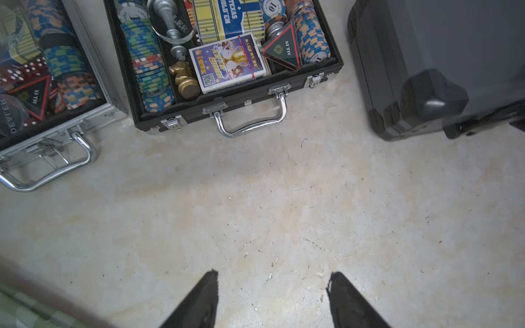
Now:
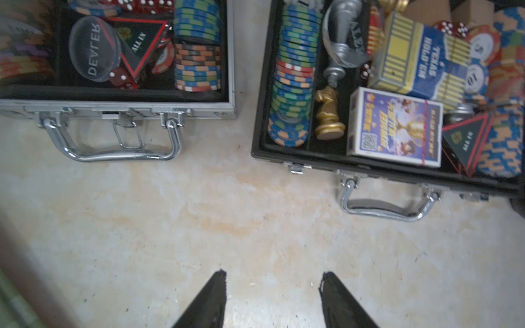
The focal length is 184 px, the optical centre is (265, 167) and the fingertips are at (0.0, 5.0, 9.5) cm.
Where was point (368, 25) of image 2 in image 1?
[186, 9]
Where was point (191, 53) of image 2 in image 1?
[67, 84]
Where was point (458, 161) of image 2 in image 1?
[289, 64]
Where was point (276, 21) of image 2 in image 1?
[119, 38]
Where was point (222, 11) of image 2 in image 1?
[81, 50]
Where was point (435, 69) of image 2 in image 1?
[235, 13]
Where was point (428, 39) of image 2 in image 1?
out of view
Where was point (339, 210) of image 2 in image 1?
[228, 139]
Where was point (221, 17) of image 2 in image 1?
[82, 54]
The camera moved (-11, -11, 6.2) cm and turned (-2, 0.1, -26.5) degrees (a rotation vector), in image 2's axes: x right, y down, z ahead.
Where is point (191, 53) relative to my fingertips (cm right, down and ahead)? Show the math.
Same point in image 1: (67, 84)
Lens distortion: small
With the camera's turn undone = (67, 84) rotated by (2, -0.1, 26.5) degrees = (122, -6)
Disparity in x = 122 - 191 = -69 px
Pixels from centre = 122 - 265 = -143 px
Depth = (focal length * move right - pixels from centre * move ahead) / disparity = (184 * (-11) - (-143) * 6.2) / (-69) = (-2024 - (-886.6)) / (-69) = -1137.4 / (-69) = 16.5 cm
Right of the camera: about -6.6 cm
Down from the camera: about -9.7 cm
From the fingertips = (right, down, depth) - fingertips = (-6.6, -9.7, 16.5) - (0.0, 5.0, 9.5) = (-6.6, -14.7, 7.0) cm
Between the fingers? no
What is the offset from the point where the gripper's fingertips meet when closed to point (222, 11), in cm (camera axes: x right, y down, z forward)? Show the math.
Same point in image 1: (81, 50)
Lens distortion: small
With the camera's turn undone = (81, 50) rotated by (2, -0.1, 26.5) degrees = (150, -32)
Disparity in x = 150 - 222 = -72 px
Pixels from centre = 150 - 265 = -115 px
Depth = (focal length * move right - pixels from centre * move ahead) / disparity = (184 * (-11) - (-115) * 6.2) / (-72) = (-2024 - (-713)) / (-72) = -1311 / (-72) = 18.2 cm
Right of the camera: about -4.3 cm
Down from the camera: about -14.6 cm
From the fingertips = (right, down, depth) - fingertips = (-4.3, -14.6, 18.2) - (0.0, 5.0, 9.5) = (-4.3, -19.6, 8.7) cm
Between the fingers? no
